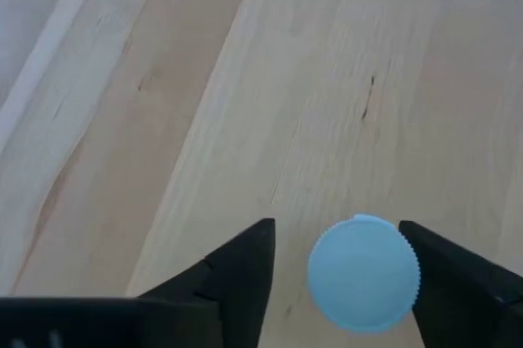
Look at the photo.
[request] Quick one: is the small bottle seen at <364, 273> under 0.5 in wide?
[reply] No
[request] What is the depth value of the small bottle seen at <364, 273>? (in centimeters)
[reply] About 7.8 cm
